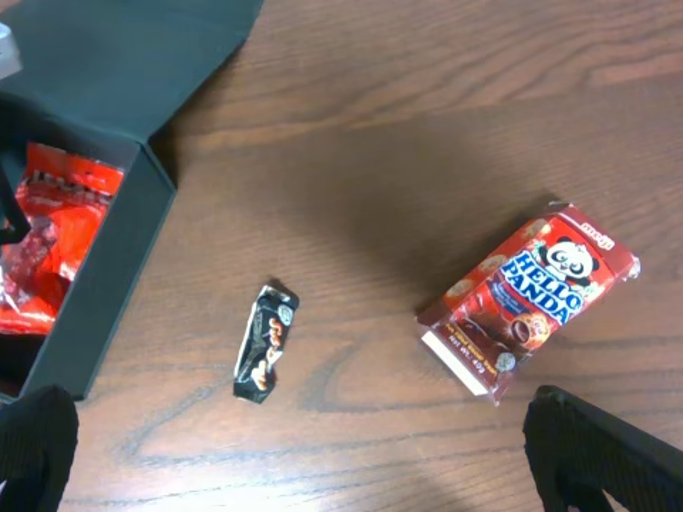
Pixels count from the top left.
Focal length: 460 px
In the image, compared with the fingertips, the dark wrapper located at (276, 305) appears higher.
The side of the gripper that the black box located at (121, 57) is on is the left.
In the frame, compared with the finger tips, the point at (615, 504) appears lower.
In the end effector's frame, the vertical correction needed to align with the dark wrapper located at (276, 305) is 105 mm down.
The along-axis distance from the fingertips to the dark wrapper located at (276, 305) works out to 223 mm.
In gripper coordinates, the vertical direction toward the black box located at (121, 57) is up.
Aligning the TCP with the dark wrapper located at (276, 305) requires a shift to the left.
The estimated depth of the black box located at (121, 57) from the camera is 355 mm.
